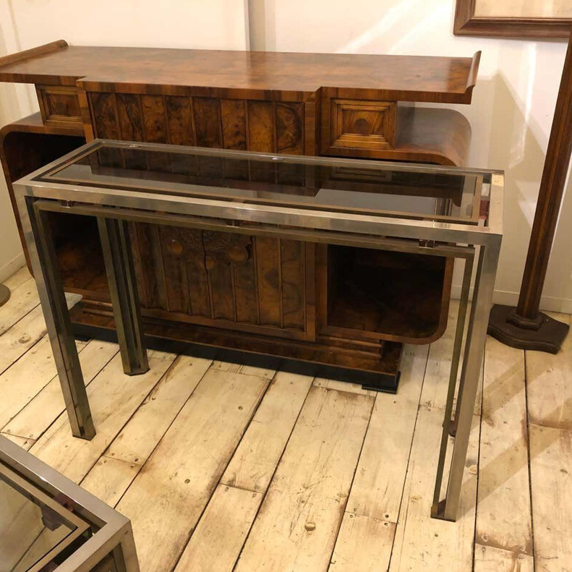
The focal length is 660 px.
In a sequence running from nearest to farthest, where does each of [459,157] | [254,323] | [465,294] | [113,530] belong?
[113,530] → [465,294] → [459,157] → [254,323]

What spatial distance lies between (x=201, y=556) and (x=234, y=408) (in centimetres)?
64

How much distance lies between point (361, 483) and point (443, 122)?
128 centimetres

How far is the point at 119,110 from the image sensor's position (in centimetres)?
224

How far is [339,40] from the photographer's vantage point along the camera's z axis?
2588mm

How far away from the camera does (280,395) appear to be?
2.49 m

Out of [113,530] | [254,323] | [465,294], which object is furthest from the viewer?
[254,323]

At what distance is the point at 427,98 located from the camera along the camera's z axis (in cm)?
199

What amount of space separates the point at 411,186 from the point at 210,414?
43.8 inches

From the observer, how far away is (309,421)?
2363 millimetres

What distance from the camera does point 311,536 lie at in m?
1.93

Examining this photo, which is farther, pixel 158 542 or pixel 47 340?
pixel 47 340

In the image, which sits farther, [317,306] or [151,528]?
[317,306]

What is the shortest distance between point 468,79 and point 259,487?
144 centimetres

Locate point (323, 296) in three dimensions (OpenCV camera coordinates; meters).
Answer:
(0.14, 0.04, 2.41)

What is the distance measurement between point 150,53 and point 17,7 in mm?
733

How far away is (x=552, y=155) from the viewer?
2.42m

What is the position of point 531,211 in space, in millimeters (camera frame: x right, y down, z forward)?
(1035, -314, 2802)

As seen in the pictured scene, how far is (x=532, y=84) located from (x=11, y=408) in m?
2.32

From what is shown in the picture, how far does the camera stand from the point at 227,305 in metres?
2.54

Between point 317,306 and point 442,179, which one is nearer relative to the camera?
point 442,179

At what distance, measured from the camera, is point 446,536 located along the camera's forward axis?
192 centimetres

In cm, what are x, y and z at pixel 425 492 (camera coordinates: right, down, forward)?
(44, 64, 207)
